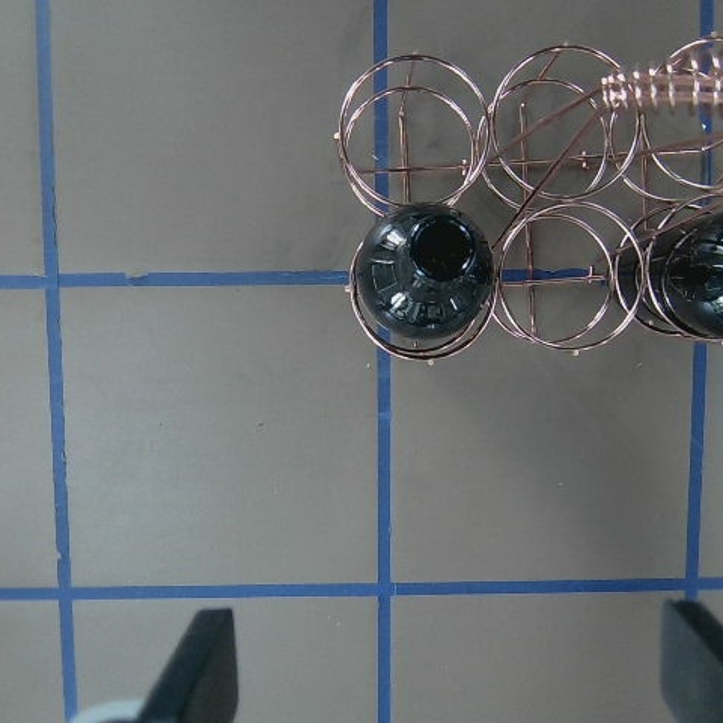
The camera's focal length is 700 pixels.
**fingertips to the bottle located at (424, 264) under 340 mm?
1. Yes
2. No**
1. Yes

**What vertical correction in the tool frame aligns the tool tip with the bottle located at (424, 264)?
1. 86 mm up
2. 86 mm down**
1. 86 mm up

